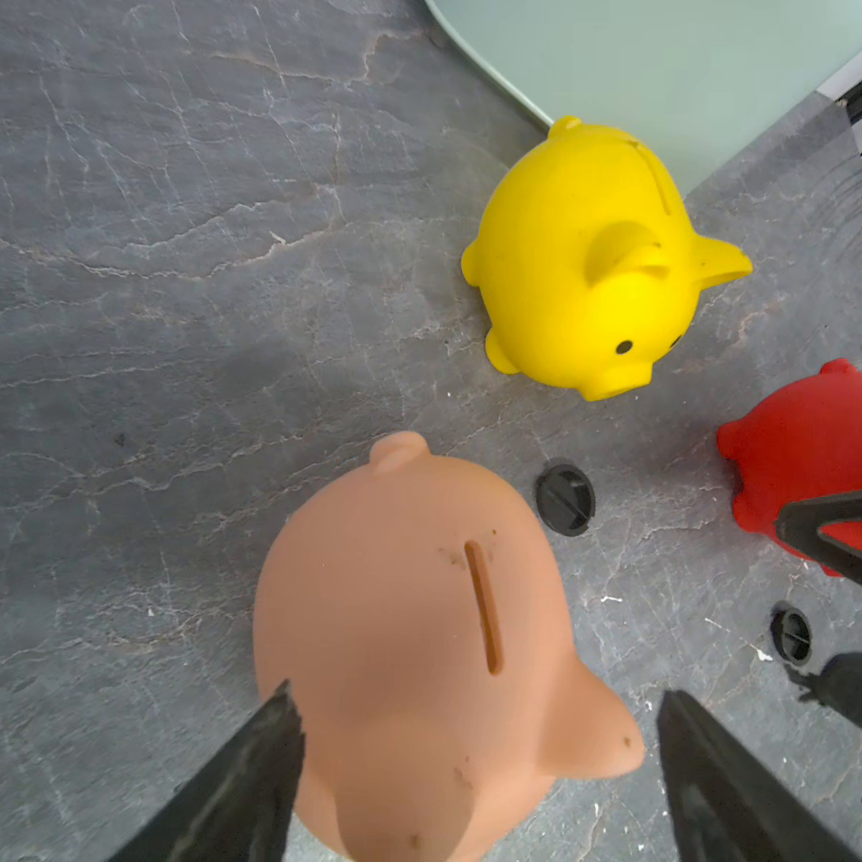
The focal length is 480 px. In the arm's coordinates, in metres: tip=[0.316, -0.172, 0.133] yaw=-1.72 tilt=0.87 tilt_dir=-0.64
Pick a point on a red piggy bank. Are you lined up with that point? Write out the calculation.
Red piggy bank: pixel (837, 435)
Going straight down, the gripper lands at: (424, 684)
Error right in the picture ≈ 0.261 m
Error up in the picture ≈ 0.096 m
Picture right, in the arm's axes = (cos(yaw), sin(yaw)) = (cos(-1.72), sin(-1.72)) = (-0.149, -0.989)
Picture up, in the arm's axes = (-sin(yaw), cos(yaw)) = (0.989, -0.149)
Move = error right * picture right + error up * picture up = 0.261 * (-0.149, -0.989) + 0.096 * (0.989, -0.149) = (0.056, -0.272) m
Goal = tip + move = (0.316, -0.172) + (0.056, -0.272) = (0.372, -0.444) m
Length of the move = sqrt(0.056^2 + (-0.272)^2) = 0.278 m
Lined up (within 0.02 m)? 0.278 >= 0.02, so no
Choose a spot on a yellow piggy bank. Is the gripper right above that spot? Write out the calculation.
Yellow piggy bank: pixel (589, 261)
Going straight down, the gripper lands at: (424, 684)
Error right in the picture ≈ 0.072 m
Error up in the picture ≈ 0.139 m
Picture right, in the arm's axes = (cos(yaw), sin(yaw)) = (cos(-1.72), sin(-1.72)) = (-0.149, -0.989)
Picture up, in the arm's axes = (-sin(yaw), cos(yaw)) = (0.989, -0.149)
Move = error right * picture right + error up * picture up = 0.072 * (-0.149, -0.989) + 0.139 * (0.989, -0.149) = (0.127, -0.092) m
Goal = tip + move = (0.316, -0.172) + (0.127, -0.092) = (0.443, -0.264) m
Length of the move = sqrt(0.127^2 + (-0.092)^2) = 0.157 m
Lined up (within 0.02 m)? 0.157 >= 0.02, so no
